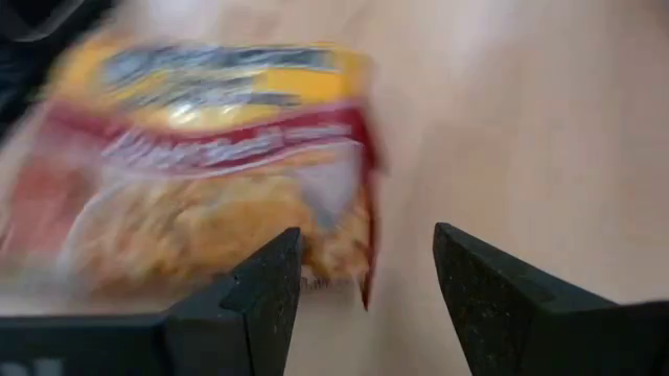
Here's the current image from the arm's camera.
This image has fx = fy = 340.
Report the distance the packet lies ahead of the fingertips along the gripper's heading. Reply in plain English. 1.8 cm along the approach axis.
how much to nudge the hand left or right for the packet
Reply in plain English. Looks like 5.6 cm left.
